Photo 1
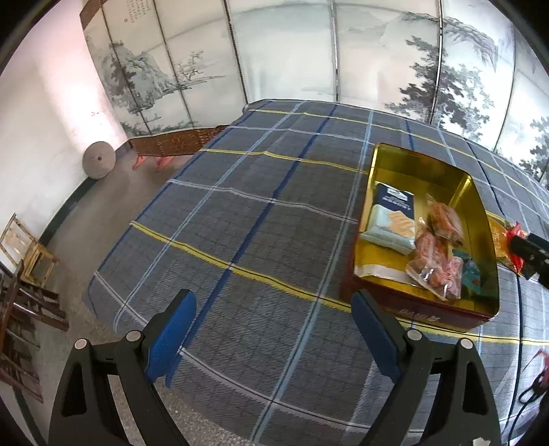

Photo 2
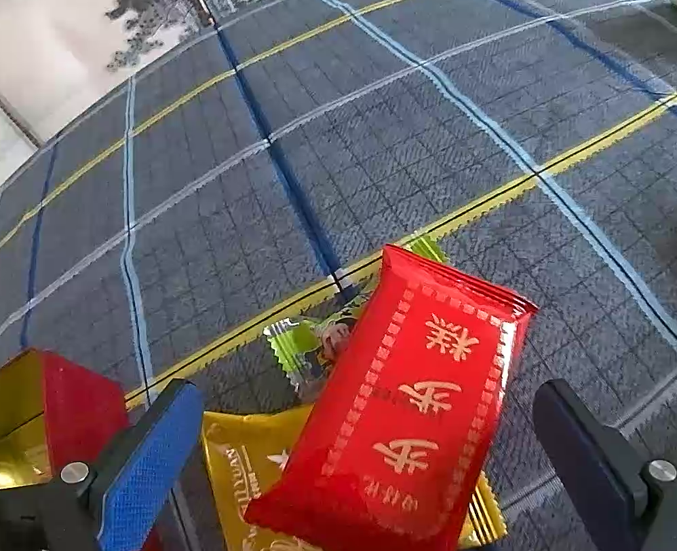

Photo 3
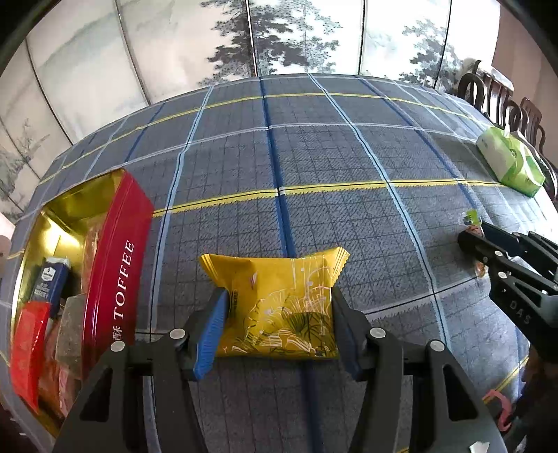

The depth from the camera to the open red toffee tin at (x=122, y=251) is 12.6 cm.
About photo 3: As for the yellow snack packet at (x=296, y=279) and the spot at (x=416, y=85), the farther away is the spot at (x=416, y=85).
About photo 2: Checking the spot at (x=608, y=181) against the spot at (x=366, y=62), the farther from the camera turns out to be the spot at (x=366, y=62).
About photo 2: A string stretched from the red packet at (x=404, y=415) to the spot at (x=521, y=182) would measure 11.9 cm.
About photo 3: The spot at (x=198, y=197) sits 18.3 cm from the camera.
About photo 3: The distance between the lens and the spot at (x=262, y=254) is 15.0 cm.
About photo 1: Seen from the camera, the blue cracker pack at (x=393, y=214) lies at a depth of 20.7 cm.
